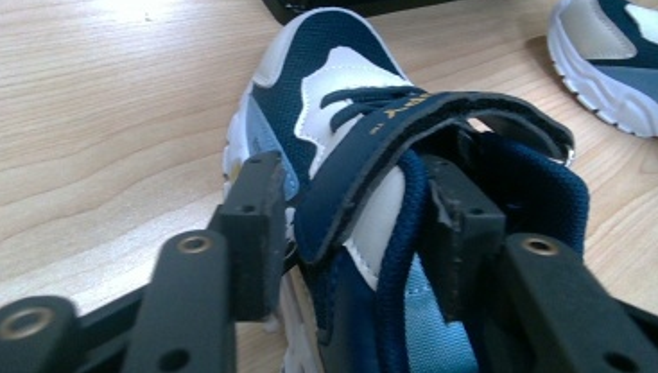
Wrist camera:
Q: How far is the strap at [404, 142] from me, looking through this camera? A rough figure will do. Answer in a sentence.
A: The range from the camera to the strap at [404, 142] is 0.09 meters.
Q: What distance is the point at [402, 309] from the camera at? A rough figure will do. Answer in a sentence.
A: Along the camera's viewing axis, the point at [402, 309] is 0.08 meters out.
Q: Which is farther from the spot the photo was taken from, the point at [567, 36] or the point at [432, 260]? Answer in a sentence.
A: Comparing the point at [567, 36] with the point at [432, 260], the object at greater depth is the point at [567, 36].
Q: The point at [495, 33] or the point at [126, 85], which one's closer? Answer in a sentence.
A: The nearer to the camera, of the point at [126, 85] and the point at [495, 33], is the point at [126, 85].
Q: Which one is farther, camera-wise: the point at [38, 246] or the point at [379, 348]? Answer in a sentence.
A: Comparing the point at [38, 246] with the point at [379, 348], the object at greater depth is the point at [38, 246].
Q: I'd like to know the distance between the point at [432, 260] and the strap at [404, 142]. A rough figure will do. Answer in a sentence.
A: The direct distance between the point at [432, 260] and the strap at [404, 142] works out to 0.03 meters.
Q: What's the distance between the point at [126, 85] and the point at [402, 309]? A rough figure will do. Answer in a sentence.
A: The distance of the point at [126, 85] from the point at [402, 309] is about 0.17 meters.
